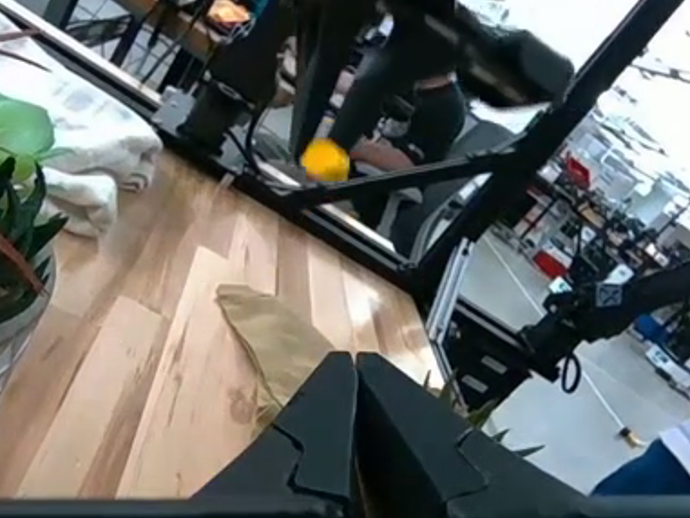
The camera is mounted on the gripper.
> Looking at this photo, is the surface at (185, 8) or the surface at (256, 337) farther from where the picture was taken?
The surface at (185, 8)
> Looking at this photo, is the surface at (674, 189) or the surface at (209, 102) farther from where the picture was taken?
The surface at (674, 189)
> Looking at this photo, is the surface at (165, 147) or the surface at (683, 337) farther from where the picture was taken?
The surface at (683, 337)
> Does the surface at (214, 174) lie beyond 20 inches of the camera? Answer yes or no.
Yes
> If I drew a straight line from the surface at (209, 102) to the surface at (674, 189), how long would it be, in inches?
162.1 inches
